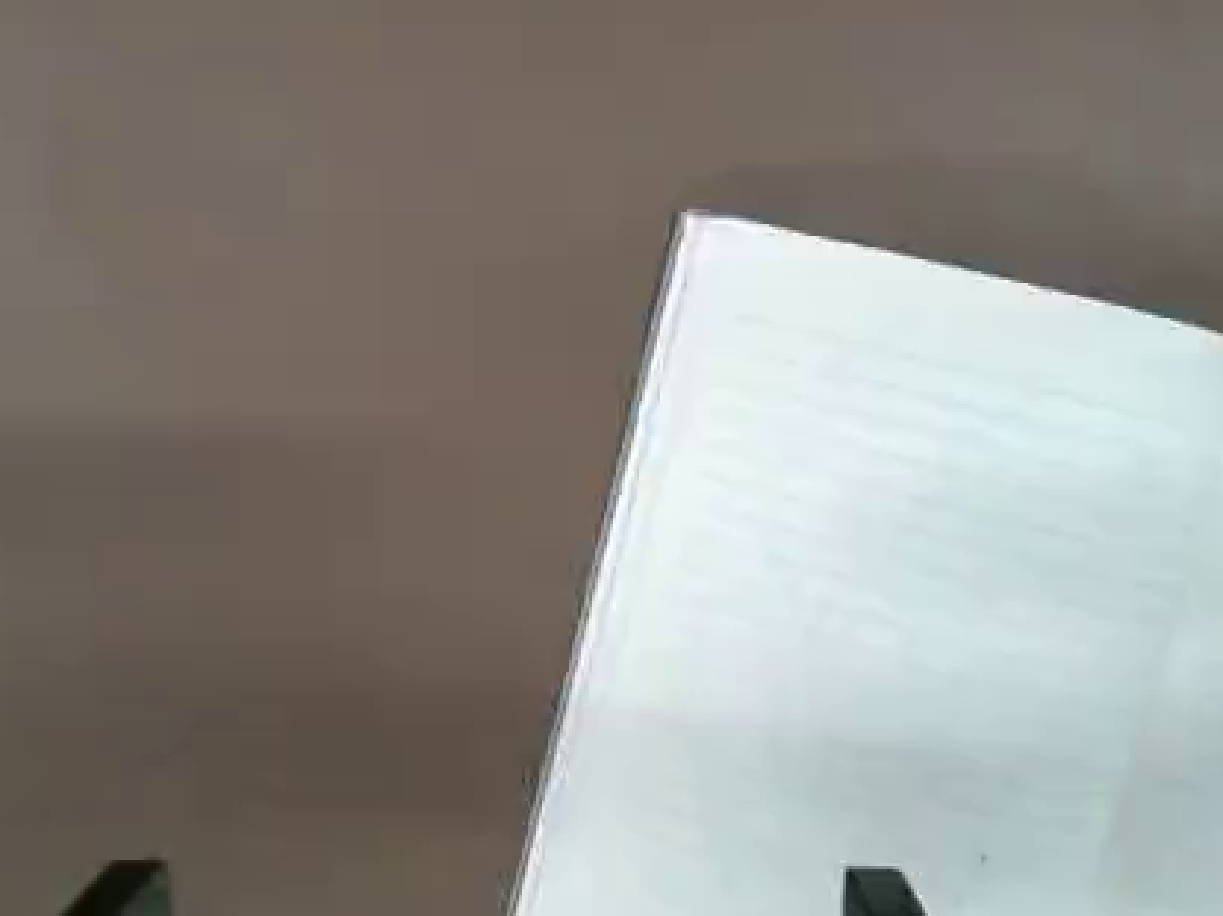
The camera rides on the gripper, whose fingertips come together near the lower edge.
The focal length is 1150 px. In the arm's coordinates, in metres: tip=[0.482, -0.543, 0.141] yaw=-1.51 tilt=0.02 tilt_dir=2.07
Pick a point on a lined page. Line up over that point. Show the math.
Lined page: pixel (912, 496)
Going straight down, the gripper lands at: (562, 629)
Gap right in the image ≈ 0.087 m
Gap up in the image ≈ 0.037 m
Image right, in the arm's axes = (cos(yaw), sin(yaw)) = (cos(-1.51), sin(-1.51)) = (0.061, -0.998)
Image up, in the arm's axes = (-sin(yaw), cos(yaw)) = (0.998, 0.061)
Move = gap right × image right + gap up × image up = 0.087 × (0.061, -0.998) + 0.037 × (0.998, 0.061) = (0.042, -0.085) m
Target = tip + move = (0.482, -0.543) + (0.042, -0.085) = (0.524, -0.628) m
Distance to move = √(0.042² + (-0.085)²) = 0.095 m
Lined up to begin with (within 0.02 m)? 0.095 ≥ 0.02, so no
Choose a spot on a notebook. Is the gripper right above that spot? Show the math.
Notebook: pixel (1088, 614)
Going straight down, the gripper lands at: (562, 629)
Gap right in the image ≈ 0.132 m
Gap up in the image ≈ 0.007 m
Image right, in the arm's axes = (cos(yaw), sin(yaw)) = (cos(-1.51), sin(-1.51)) = (0.061, -0.998)
Image up, in the arm's axes = (-sin(yaw), cos(yaw)) = (0.998, 0.061)
Move = gap right × image right + gap up × image up = 0.132 × (0.061, -0.998) + 0.007 × (0.998, 0.061) = (0.015, -0.131) m
Target = tip + move = (0.482, -0.543) + (0.015, -0.131) = (0.497, -0.674) m
Distance to move = √(0.015² + (-0.131)²) = 0.132 m
Lined up (within 0.02 m)? 0.132 ≥ 0.02, so no
